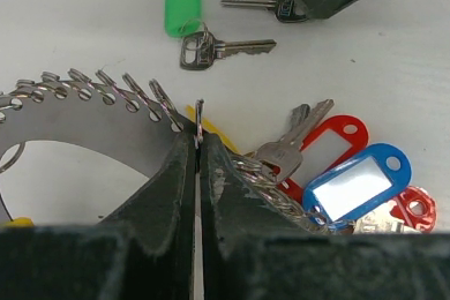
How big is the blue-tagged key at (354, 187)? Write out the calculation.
True size ≈ 4.4 cm
Endpoints: (314, 212), (406, 156)
Apparent size = √((406 − 314)² + (212 − 156)²) = 108 px
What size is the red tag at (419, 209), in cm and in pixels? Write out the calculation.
True size ≈ 1.7 cm
Endpoints: (394, 197), (435, 217)
Apparent size = √((435 − 394)² + (217 − 197)²) = 46 px
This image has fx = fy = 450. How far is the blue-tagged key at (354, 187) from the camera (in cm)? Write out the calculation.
Depth = focal length × true size ÷ apparent size = 450 × 4.4 ÷ 108 = 18.3 cm
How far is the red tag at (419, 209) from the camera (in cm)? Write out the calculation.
Depth = focal length × true size ÷ apparent size = 450 × 1.7 ÷ 46 = 16.6 cm
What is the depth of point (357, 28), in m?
0.230
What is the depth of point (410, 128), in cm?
19.9
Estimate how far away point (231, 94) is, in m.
0.229
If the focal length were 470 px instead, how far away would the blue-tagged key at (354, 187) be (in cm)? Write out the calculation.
Depth = focal length × true size ÷ apparent size = 470 × 4.4 ÷ 108 = 19.1 cm
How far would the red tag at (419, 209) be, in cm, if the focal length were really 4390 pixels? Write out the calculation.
Depth = focal length × true size ÷ apparent size = 4390 × 1.7 ÷ 46 = 162.2 cm
